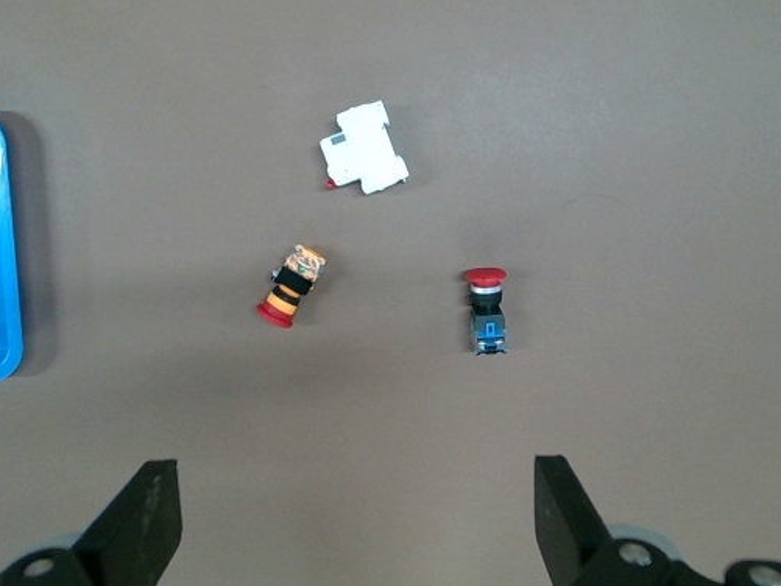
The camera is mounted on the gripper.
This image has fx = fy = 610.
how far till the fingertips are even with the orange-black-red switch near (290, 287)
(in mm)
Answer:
405 mm
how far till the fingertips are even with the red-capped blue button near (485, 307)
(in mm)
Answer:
398 mm
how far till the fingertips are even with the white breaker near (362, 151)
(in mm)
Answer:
398 mm
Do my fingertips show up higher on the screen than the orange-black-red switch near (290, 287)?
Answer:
No
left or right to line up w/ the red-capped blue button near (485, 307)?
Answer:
Right
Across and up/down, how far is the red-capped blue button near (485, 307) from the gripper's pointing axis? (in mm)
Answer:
98 mm right, 42 mm down
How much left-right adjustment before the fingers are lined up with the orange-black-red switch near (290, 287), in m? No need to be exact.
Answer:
0.08 m left
